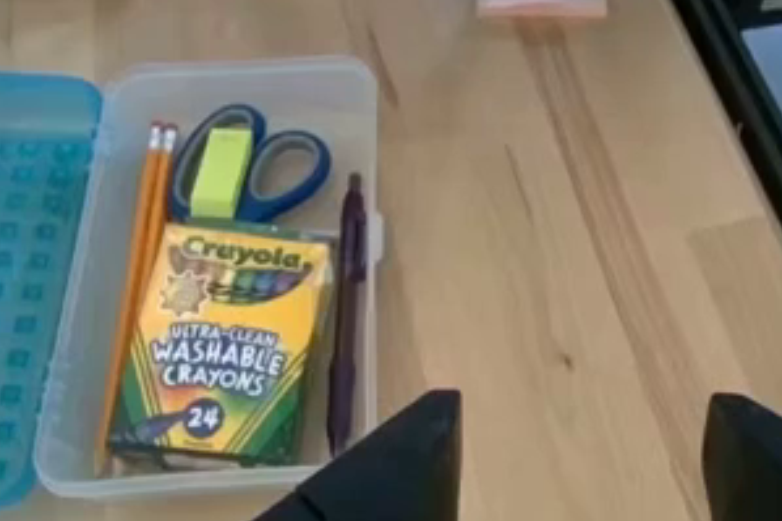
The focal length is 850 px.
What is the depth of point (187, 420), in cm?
33.3
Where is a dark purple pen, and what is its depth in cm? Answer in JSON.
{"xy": [354, 215], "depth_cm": 39.7}
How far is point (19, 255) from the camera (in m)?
0.40
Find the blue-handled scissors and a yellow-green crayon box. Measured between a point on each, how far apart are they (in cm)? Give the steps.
Blue-handled scissors: at (260, 205), depth ≈ 41.1 cm
Yellow-green crayon box: at (221, 357), depth ≈ 34.4 cm
Offset across the image ≈ 6.8 cm
Depth offset = 41.1 - 34.4 = 6.7 cm
Distance = √(offset across the image² + depth offset²) = √(6.8² + 6.7²) = 9.5 cm
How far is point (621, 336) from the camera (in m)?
0.39
